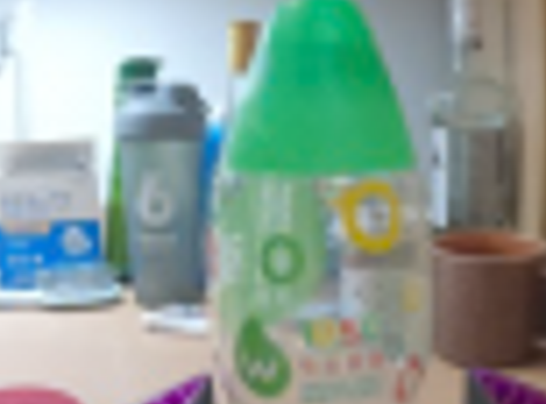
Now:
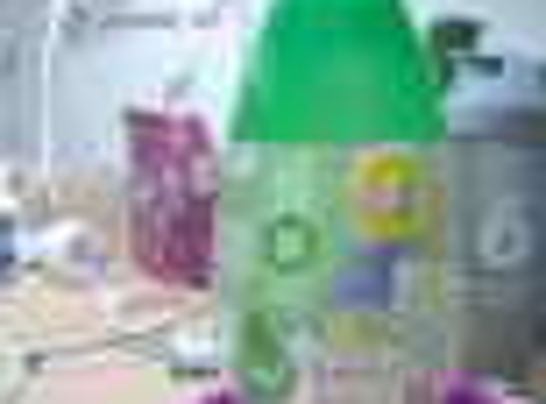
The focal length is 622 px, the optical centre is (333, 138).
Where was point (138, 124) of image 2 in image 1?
out of view
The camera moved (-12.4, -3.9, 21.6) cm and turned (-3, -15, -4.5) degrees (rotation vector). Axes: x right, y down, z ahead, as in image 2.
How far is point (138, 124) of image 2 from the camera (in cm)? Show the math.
In image 1: out of view, so can't triangulate
Depth by eye ≈ 52.6 cm
